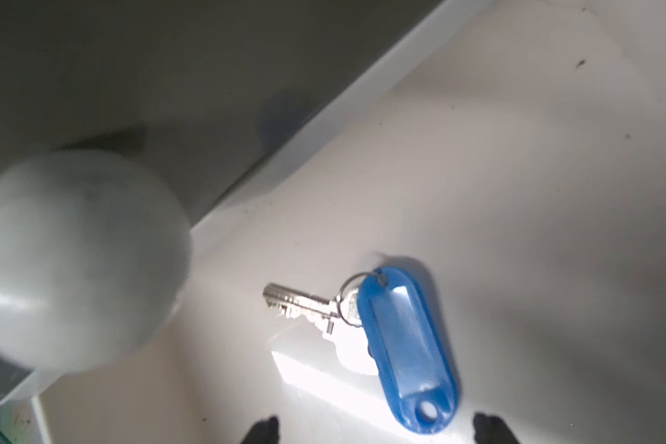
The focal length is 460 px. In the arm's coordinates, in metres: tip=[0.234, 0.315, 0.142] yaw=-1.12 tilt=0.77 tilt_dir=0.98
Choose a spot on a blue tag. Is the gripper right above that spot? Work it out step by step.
Blue tag: pixel (406, 348)
Going straight down, the gripper lands at: (441, 382)
Error right in the picture ≈ -0.010 m
Error up in the picture ≈ 0.008 m
Picture right, in the arm's axes = (cos(yaw), sin(yaw)) = (cos(-1.12), sin(-1.12)) = (0.436, -0.900)
Picture up, in the arm's axes = (-sin(yaw), cos(yaw)) = (0.900, 0.436)
Move = error right × picture right + error up × picture up = -0.010 × (0.436, -0.900) + 0.008 × (0.900, 0.436) = (0.003, 0.012) m
Target = tip + move = (0.234, 0.315) + (0.003, 0.012) = (0.237, 0.327) m
Distance to move = √(0.003² + 0.012²) = 0.012 m
Lined up (within 0.02 m)? 0.012 < 0.02, so yes
